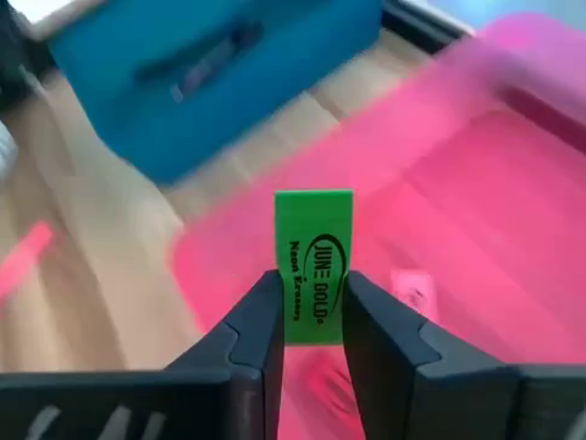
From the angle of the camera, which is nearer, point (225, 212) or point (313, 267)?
point (313, 267)

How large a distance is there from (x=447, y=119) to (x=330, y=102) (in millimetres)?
95

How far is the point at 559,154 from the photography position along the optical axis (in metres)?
0.258

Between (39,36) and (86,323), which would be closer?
(86,323)

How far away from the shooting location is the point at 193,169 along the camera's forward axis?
0.322 m

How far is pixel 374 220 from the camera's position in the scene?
265 millimetres

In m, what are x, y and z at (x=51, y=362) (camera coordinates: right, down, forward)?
(-0.166, 0.098, 0.264)

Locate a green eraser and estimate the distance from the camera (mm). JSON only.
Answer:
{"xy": [315, 264], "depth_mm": 98}

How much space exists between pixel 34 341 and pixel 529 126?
0.378 metres

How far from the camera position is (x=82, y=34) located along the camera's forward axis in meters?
0.366

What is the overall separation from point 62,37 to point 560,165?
0.419 metres

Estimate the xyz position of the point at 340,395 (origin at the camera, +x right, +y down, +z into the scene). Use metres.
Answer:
(0.025, 0.095, 0.214)

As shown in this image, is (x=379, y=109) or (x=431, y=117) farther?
(x=431, y=117)

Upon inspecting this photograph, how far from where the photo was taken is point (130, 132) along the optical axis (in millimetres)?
265

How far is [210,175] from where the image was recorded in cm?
31.7

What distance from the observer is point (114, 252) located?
29.9 centimetres

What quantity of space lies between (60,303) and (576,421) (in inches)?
12.69

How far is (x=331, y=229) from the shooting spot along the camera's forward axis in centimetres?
9.5
